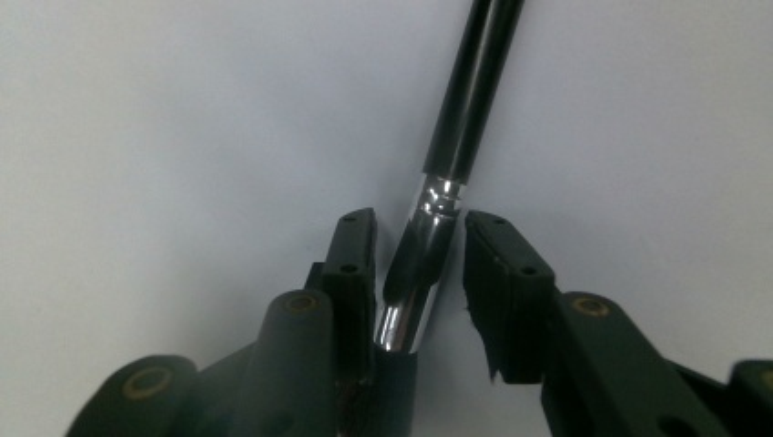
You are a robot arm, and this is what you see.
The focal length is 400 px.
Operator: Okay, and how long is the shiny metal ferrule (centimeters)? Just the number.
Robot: 3.9
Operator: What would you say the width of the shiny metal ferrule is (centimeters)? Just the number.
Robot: 1.1
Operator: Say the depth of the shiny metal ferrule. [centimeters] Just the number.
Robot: 8.8
